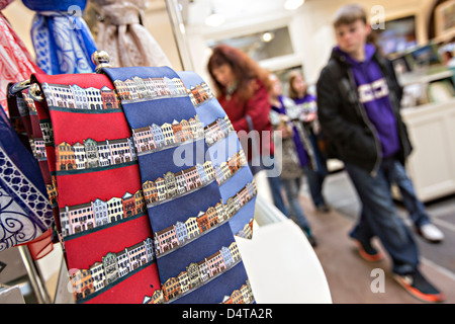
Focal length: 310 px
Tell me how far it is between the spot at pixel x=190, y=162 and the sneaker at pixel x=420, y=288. 1.30 meters.
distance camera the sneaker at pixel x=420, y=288 1.30 meters.
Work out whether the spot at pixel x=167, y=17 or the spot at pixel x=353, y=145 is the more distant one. The spot at pixel x=353, y=145.
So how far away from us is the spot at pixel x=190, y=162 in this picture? 0.51 meters.
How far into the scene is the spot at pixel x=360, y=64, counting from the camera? 1.34 meters.
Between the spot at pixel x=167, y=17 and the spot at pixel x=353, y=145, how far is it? 0.96 meters.
